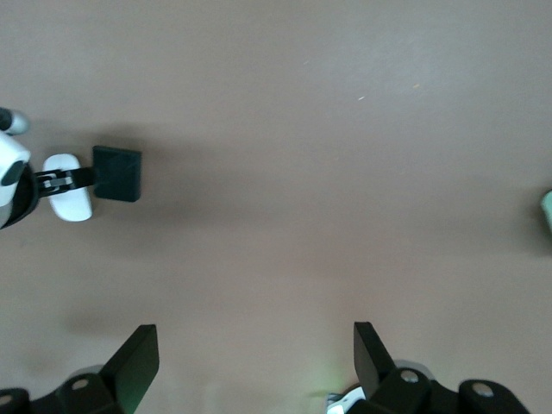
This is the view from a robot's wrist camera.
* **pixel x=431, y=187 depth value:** 21.5 inches
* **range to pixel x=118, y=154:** 20.3 inches
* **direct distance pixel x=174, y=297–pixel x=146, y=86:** 14.4 inches
